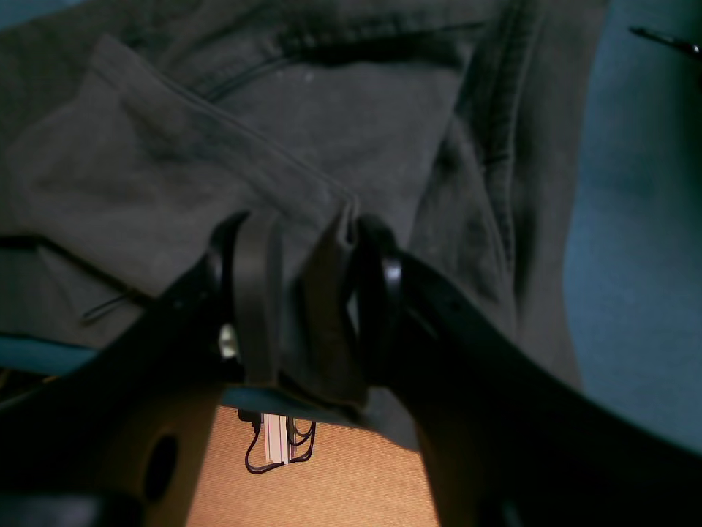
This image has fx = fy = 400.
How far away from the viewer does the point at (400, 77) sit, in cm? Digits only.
13.0
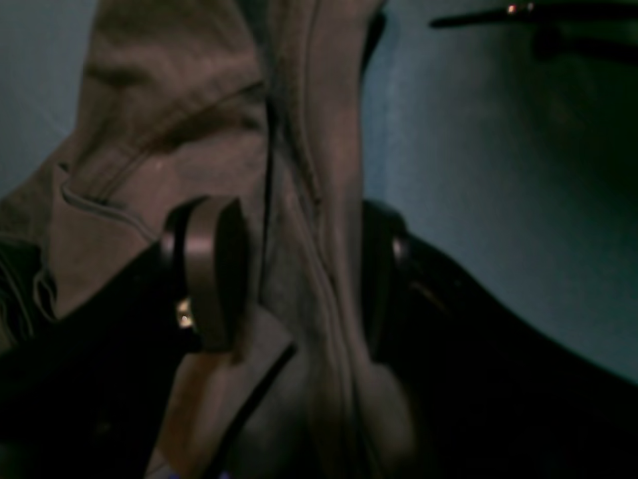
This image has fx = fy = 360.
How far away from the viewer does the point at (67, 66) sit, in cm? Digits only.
22.1
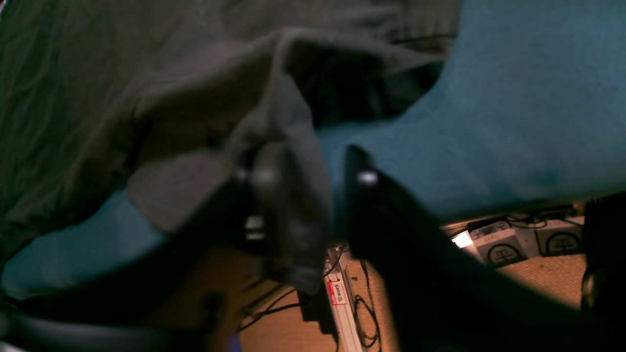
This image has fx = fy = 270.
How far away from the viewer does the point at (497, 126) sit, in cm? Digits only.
10.6
